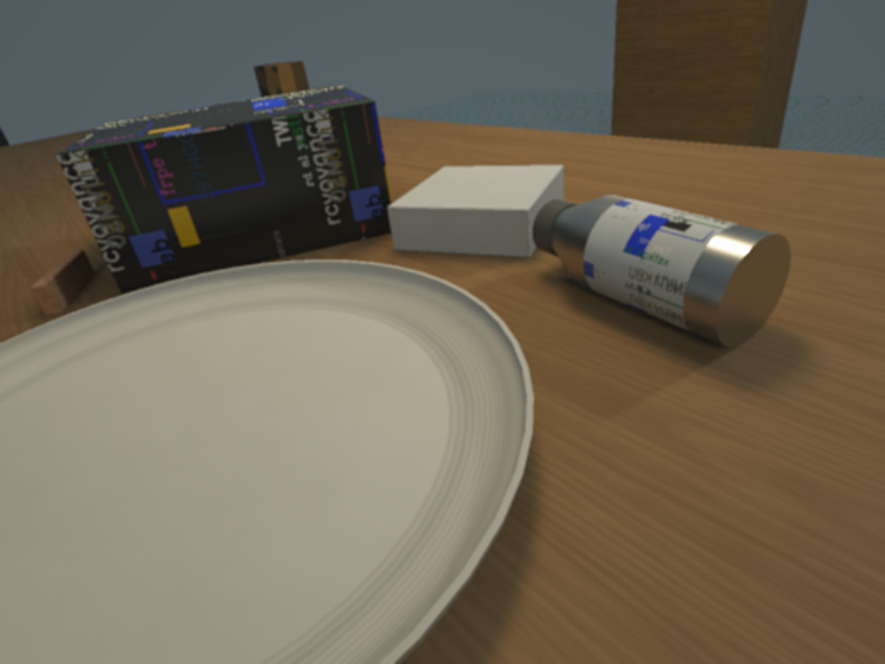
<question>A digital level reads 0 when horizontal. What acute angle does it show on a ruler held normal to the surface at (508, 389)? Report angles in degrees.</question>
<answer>59</answer>
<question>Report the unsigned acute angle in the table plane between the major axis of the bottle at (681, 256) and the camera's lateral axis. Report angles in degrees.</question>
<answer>57</answer>
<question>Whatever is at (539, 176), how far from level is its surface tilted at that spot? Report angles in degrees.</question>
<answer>0</answer>
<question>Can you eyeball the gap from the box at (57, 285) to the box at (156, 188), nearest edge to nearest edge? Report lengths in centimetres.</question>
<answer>2.6</answer>
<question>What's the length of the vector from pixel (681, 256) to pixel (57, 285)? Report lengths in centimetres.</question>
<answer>36.0</answer>
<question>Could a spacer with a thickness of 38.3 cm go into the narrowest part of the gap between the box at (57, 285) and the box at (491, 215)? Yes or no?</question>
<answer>no</answer>
